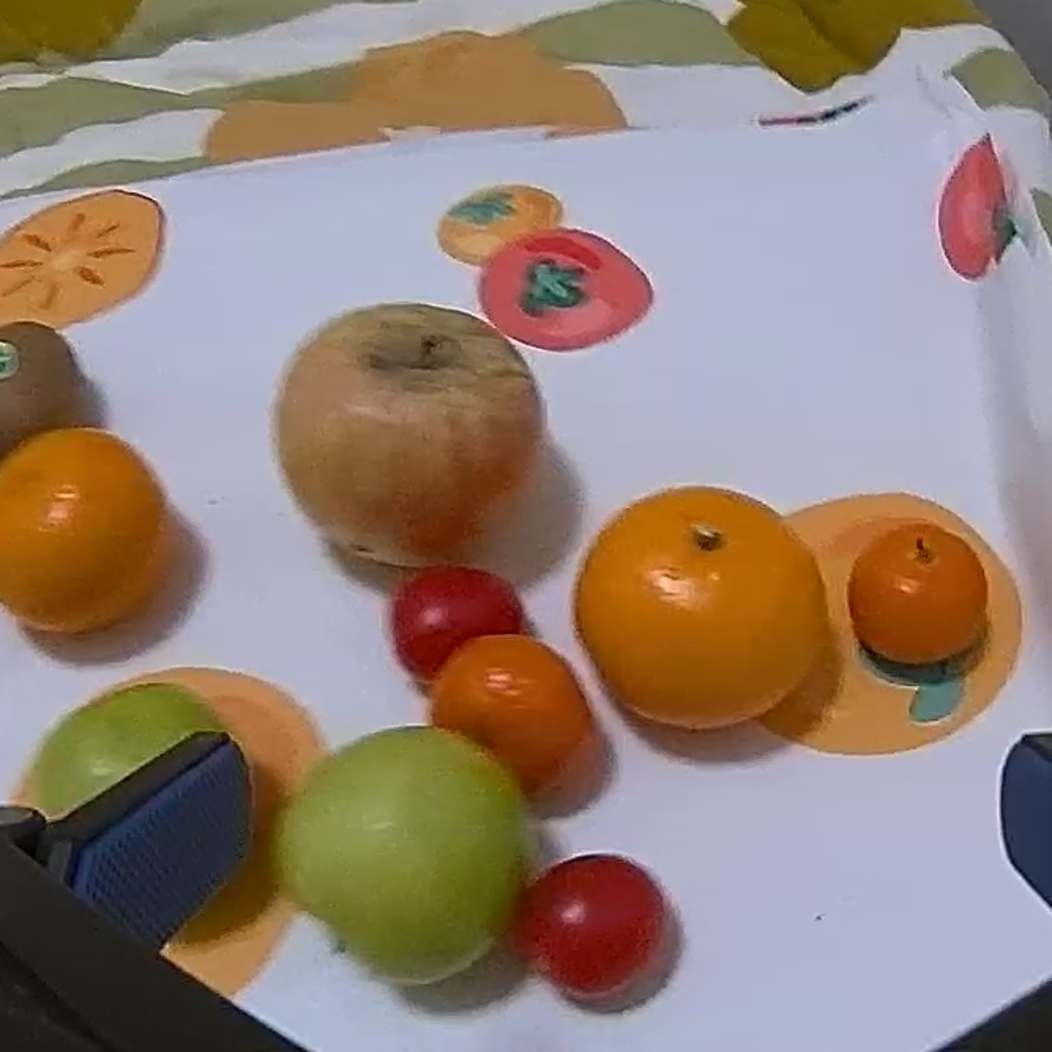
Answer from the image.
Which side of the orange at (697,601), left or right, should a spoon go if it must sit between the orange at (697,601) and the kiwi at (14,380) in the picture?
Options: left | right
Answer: left
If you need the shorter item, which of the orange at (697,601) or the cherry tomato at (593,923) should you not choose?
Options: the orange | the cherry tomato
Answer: the orange
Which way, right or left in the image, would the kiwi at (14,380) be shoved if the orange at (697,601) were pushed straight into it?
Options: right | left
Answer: left
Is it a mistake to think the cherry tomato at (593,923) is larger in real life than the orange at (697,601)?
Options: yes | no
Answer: yes
